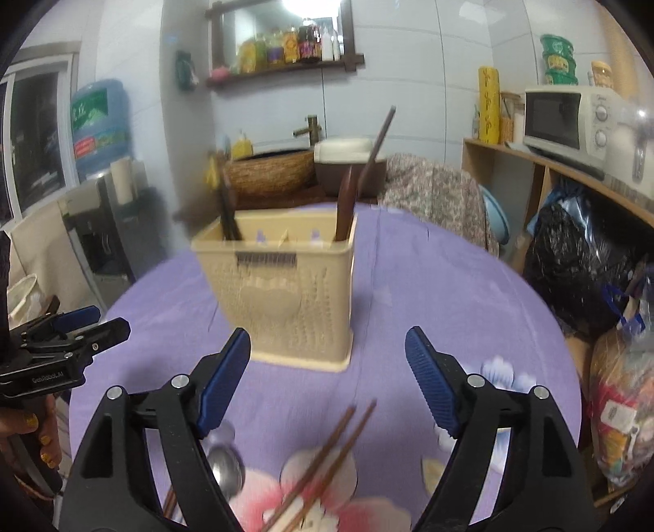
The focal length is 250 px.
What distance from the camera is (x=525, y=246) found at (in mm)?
764

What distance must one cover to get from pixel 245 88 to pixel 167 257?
90.7 cm

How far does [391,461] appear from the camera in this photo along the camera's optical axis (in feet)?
0.532

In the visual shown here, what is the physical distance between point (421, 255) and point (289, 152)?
86.2 centimetres

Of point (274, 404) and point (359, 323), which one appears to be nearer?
point (274, 404)

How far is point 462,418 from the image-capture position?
0.058 m

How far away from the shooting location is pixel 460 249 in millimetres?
441

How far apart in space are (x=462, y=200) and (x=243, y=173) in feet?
2.443

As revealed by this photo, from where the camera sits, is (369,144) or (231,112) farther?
(231,112)

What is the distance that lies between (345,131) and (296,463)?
47.49 inches

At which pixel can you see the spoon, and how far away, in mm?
(227, 467), 152 mm

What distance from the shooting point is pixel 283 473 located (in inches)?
6.23

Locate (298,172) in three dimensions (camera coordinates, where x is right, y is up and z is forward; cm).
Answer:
(-10.3, 31.7, 83.0)

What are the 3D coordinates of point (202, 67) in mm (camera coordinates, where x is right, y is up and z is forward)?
(-625, 976, 841)

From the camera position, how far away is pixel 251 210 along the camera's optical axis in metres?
0.787

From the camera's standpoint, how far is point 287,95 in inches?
38.89

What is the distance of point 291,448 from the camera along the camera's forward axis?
0.181 m

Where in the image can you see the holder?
(285,282)

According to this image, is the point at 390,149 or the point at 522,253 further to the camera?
the point at 390,149
